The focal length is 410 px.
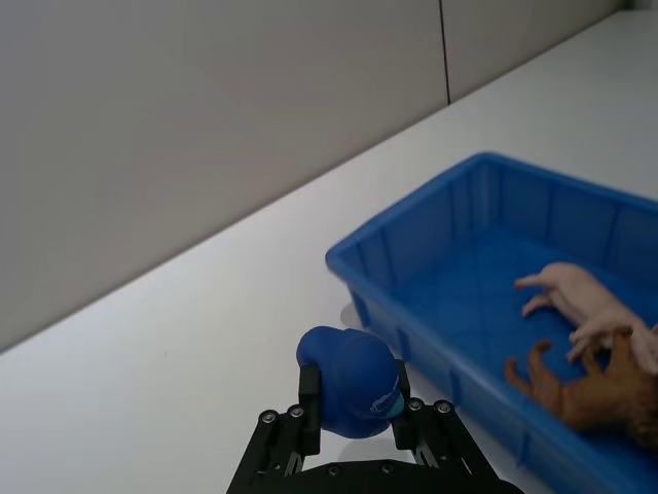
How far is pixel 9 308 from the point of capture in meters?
0.40

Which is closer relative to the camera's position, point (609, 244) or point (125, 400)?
point (609, 244)

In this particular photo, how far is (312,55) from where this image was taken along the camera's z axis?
1.525ft

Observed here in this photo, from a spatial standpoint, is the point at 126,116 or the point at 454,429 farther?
the point at 126,116

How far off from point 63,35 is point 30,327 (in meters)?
0.29

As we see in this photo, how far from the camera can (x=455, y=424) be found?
0.15 metres

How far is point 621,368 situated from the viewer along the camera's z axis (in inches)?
8.35

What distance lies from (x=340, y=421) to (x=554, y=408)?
5.04 inches

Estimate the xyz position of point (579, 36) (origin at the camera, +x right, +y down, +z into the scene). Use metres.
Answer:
(0.428, -0.351, 0.691)

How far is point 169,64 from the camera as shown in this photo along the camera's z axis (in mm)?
390

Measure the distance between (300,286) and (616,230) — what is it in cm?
24.9

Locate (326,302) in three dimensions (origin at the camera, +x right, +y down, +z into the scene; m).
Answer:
(-0.004, 0.053, 0.352)

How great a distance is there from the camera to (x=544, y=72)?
2.015ft

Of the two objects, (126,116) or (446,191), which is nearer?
(446,191)

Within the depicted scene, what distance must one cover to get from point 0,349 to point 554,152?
616 millimetres

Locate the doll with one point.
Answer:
(351, 380)

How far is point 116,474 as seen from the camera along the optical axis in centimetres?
27.3

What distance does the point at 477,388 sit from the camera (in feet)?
0.62
